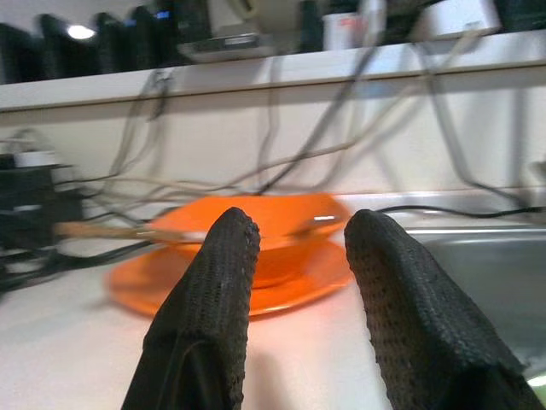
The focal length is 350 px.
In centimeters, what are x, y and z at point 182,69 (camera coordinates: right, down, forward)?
(-13.6, -20.0, 50.1)

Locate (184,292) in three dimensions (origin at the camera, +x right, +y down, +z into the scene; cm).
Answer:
(-1.7, 1.7, 6.6)

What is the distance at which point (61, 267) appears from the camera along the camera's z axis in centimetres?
38.7

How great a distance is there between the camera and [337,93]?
495mm

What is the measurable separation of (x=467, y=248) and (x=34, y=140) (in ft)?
2.277

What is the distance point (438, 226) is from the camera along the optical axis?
456 millimetres

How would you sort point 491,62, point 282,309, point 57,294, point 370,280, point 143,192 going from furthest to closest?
1. point 143,192
2. point 491,62
3. point 57,294
4. point 282,309
5. point 370,280

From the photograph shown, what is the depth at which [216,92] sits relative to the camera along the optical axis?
52.0 cm

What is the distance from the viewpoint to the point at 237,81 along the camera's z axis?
1.621ft

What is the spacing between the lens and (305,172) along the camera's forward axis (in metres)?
0.534

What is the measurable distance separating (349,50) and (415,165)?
18.9cm

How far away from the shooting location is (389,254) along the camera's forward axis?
74 millimetres

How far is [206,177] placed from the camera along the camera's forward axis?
1.825 feet

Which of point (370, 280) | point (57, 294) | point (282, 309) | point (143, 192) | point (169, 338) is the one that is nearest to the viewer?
point (169, 338)

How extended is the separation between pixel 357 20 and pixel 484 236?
0.340 m

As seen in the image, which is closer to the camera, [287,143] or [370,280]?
[370,280]

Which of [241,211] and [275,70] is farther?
[275,70]

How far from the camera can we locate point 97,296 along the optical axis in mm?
324

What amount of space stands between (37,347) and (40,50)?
1.786 ft

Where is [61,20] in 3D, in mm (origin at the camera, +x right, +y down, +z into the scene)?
(-370, -322, 593)

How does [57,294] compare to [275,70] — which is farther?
[275,70]

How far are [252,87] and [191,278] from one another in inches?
18.52

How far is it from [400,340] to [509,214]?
511 millimetres
